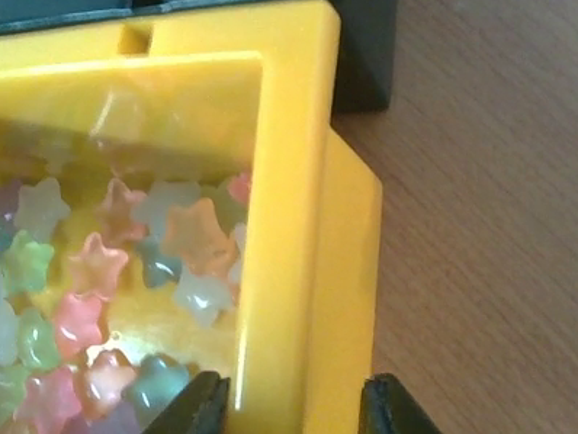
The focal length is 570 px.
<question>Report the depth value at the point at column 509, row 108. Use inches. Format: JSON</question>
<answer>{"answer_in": 5.9}</answer>
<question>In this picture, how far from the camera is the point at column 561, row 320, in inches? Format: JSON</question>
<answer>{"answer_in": 5.3}</answer>
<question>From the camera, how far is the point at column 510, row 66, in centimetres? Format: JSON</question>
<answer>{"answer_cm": 15.1}</answer>
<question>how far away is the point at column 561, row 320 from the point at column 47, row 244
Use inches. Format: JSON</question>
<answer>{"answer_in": 6.1}</answer>
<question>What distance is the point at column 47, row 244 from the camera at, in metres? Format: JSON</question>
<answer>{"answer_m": 0.189}</answer>
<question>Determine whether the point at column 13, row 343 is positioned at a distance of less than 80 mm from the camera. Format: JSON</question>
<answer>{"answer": false}</answer>
